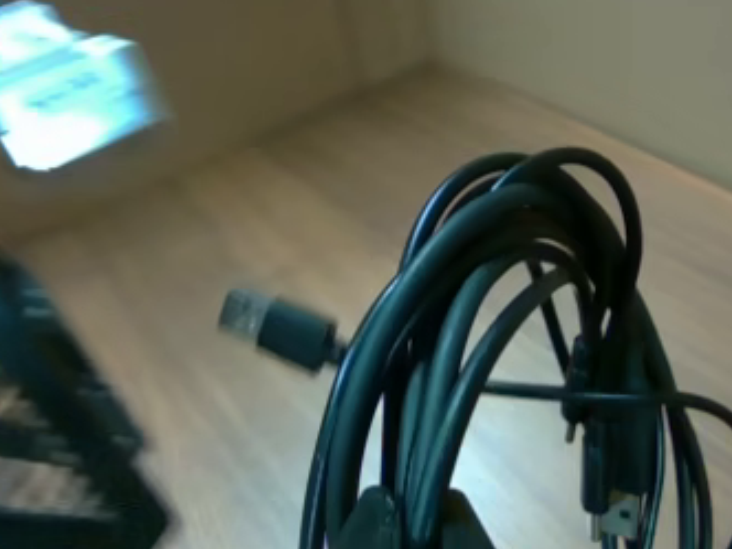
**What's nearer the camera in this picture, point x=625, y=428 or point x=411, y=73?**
point x=625, y=428

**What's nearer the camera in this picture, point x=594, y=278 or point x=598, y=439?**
point x=594, y=278

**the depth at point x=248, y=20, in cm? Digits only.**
80

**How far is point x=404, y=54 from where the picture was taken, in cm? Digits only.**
91

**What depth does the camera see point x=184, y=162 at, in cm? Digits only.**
85

